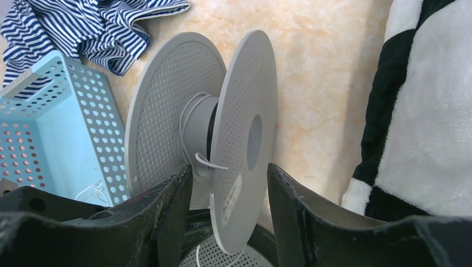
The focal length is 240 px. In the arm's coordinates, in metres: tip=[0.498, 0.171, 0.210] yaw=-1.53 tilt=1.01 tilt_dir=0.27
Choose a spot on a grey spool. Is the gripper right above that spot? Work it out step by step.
Grey spool: pixel (184, 72)
Where the gripper would land: (252, 166)
Offset right in the image ≈ -0.051 m
Offset up in the image ≈ 0.077 m
Image right, in the arm's axes = (cos(yaw), sin(yaw)) = (cos(-1.53), sin(-1.53)) = (0.041, -0.999)
Image up, in the arm's axes = (-sin(yaw), cos(yaw)) = (0.999, 0.041)
Move = offset right × image right + offset up × image up = -0.051 × (0.041, -0.999) + 0.077 × (0.999, 0.041) = (0.075, 0.054) m
New position = tip + move = (0.498, 0.171) + (0.075, 0.054) = (0.573, 0.225) m
Length of the move = √(0.075² + 0.054²) = 0.092 m
Lined up (within 0.02 m)? 0.092 ≥ 0.02, so no
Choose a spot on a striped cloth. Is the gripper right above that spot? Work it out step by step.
Striped cloth: pixel (89, 28)
Where the gripper would land: (252, 166)
Offset right in the image ≈ -0.328 m
Offset up in the image ≈ 0.237 m
Image right, in the arm's axes = (cos(yaw), sin(yaw)) = (cos(-1.53), sin(-1.53)) = (0.041, -0.999)
Image up, in the arm's axes = (-sin(yaw), cos(yaw)) = (0.999, 0.041)
Move = offset right × image right + offset up × image up = -0.328 × (0.041, -0.999) + 0.237 × (0.999, 0.041) = (0.223, 0.337) m
New position = tip + move = (0.498, 0.171) + (0.223, 0.337) = (0.721, 0.508) m
Length of the move = √(0.223² + 0.337²) = 0.404 m
Lined up (within 0.02 m)? 0.404 ≥ 0.02, so no
